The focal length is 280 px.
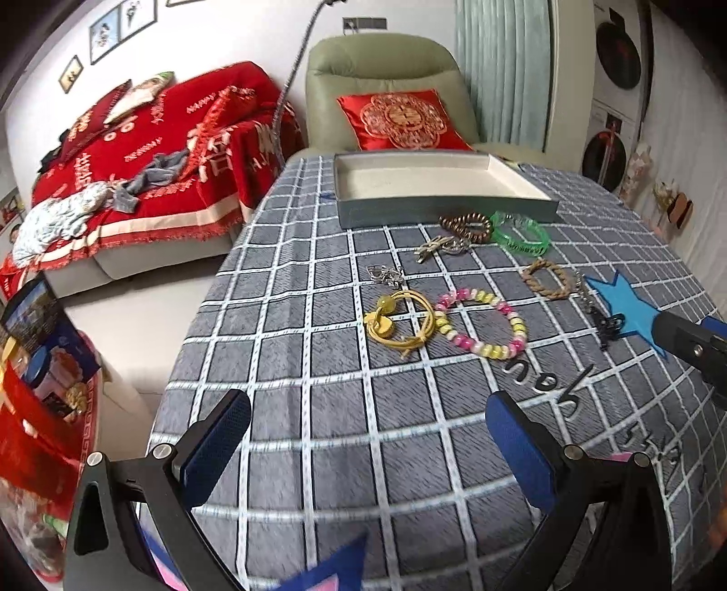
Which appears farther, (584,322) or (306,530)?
(584,322)

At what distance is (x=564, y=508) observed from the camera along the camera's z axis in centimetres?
4.2

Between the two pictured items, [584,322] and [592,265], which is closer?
[584,322]

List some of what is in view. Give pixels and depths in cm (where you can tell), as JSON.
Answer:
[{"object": "sofa", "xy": [136, 149]}, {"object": "yellow cord bracelet", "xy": [400, 320]}, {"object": "green armchair", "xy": [386, 78], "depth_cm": 92.2}, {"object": "green bangle", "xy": [521, 233]}, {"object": "empty grey tray", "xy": [447, 212], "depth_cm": 29.4}, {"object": "brown bead bracelet", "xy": [468, 226]}]

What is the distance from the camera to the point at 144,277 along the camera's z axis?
1.187 meters

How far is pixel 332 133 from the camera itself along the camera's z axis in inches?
38.25

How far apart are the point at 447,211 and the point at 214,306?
26.1 cm

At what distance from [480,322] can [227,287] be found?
8.79 inches

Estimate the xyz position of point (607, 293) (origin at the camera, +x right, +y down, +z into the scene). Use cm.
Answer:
(25.4, -1.8, 21.5)

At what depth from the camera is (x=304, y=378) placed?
17.7cm

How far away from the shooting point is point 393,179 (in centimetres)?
39.7

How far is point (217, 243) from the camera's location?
98.2 centimetres

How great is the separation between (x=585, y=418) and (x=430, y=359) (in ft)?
0.393

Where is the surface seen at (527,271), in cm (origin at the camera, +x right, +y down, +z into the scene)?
(15.2, -3.7, 23.2)

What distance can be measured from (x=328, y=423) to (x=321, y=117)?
1185mm

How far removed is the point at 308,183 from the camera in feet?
1.367

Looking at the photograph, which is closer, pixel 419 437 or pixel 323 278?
pixel 419 437

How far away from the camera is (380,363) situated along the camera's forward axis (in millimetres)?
180
